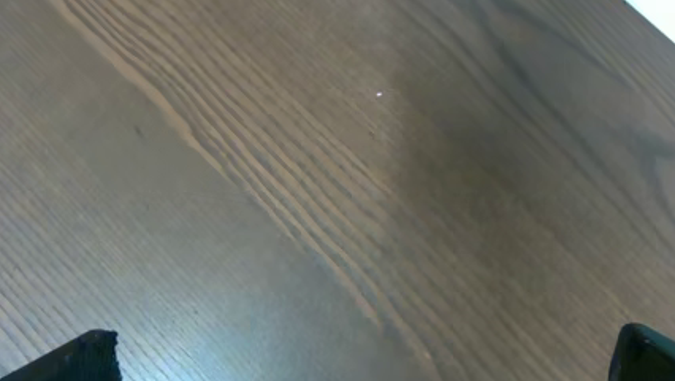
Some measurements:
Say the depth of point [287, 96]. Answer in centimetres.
That's 40.8 cm.
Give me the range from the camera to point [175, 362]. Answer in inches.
The camera is 14.3 in from point [175, 362].
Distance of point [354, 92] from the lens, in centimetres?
Looks like 41.3 cm.
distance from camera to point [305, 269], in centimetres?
It's roughly 38.3 cm from the lens.
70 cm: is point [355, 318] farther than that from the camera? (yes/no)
No
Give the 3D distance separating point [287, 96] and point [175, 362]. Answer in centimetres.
It comes to 21.2 cm.
